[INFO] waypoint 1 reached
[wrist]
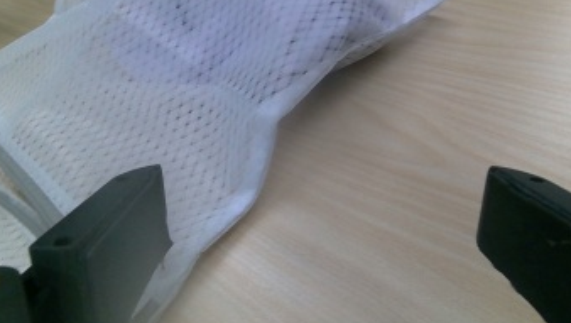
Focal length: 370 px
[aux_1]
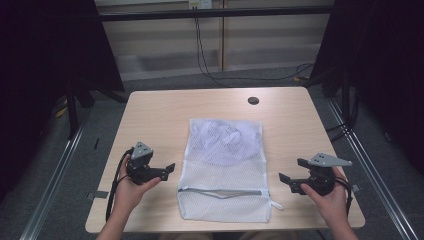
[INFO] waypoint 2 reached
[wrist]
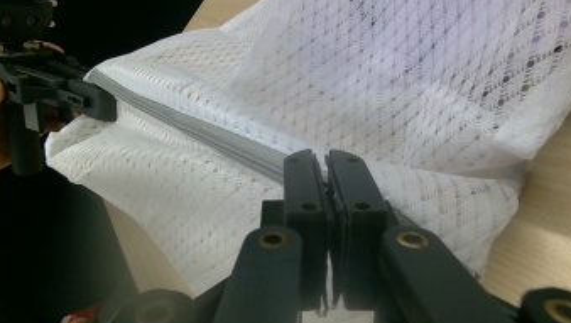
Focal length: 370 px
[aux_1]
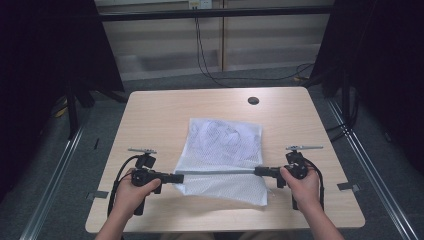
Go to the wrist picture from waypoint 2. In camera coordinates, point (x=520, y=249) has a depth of 13.5 cm.
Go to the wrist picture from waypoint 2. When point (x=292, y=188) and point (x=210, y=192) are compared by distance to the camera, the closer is point (x=292, y=188).
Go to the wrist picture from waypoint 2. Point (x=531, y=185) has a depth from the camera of 14.2 cm.
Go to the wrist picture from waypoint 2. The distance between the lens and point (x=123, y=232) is 37.2 cm.
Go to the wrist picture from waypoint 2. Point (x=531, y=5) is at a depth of 12.7 cm.
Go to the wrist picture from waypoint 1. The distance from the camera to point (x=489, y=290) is 14.6 cm.
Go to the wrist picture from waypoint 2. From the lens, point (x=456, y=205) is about 9.7 cm away.
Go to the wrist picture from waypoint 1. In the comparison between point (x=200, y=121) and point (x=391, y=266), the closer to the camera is point (x=391, y=266).
